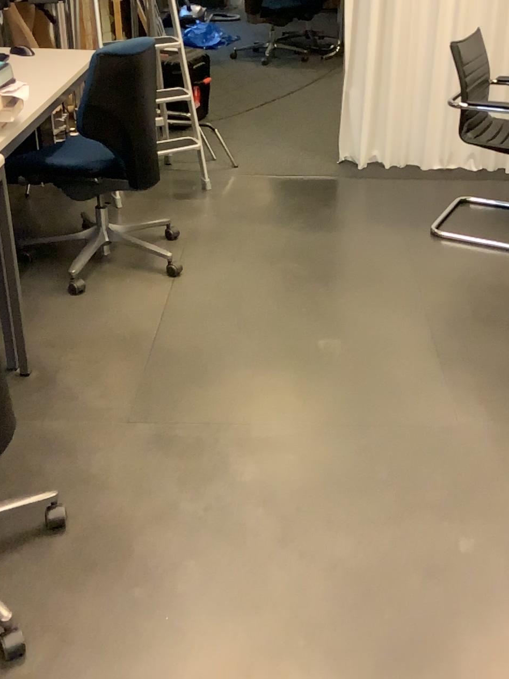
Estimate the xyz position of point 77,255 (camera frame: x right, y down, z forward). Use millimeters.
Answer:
(-702, -333, 3398)

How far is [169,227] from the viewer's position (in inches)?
153

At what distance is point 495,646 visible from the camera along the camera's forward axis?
6.00 feet

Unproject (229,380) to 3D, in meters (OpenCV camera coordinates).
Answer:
(-0.08, 0.13, 2.77)

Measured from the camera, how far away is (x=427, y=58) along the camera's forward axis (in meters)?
4.36

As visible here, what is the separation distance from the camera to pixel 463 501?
2.24 m

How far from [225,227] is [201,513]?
76.0 inches

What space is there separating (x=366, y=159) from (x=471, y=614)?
10.4 feet

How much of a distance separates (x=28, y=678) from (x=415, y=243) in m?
2.52

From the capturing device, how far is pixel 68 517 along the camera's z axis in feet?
7.21

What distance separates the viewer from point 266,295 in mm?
3300

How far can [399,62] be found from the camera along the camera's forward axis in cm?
438

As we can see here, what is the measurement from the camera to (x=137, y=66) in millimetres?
3102

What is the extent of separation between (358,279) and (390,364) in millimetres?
655

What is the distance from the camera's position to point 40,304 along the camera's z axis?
10.4 feet

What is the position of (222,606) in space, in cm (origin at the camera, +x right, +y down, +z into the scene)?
(-7, 59, 194)

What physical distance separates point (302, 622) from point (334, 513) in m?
0.37
